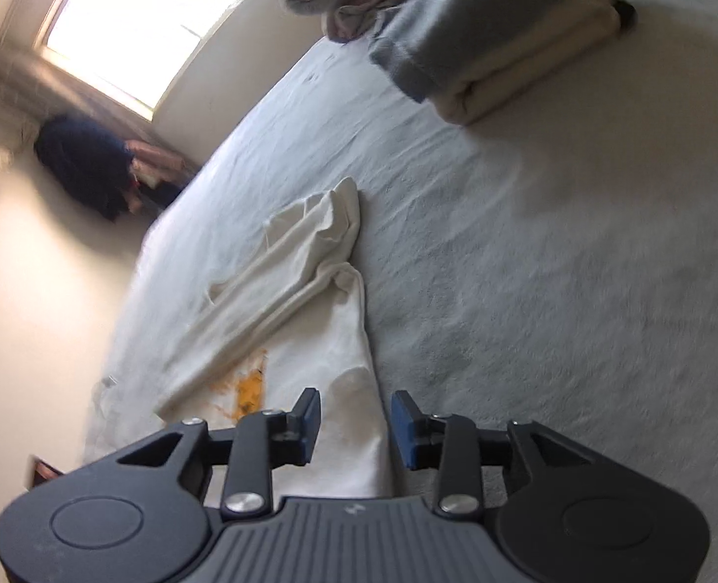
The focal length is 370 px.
the point at (589,526) depth value	4.2 centimeters
point-to-point distance the point at (589,526)–the sheet near (547,277)	14.0 centimeters
foreground pick, the sheet near (547,277) vs the point at (193,378)	the sheet near (547,277)
the point at (629,294) camera range	12.7 centimeters
less depth (the point at (486,78) vs the point at (490,357))	the point at (490,357)
depth of the point at (390,453)	15.7 centimeters
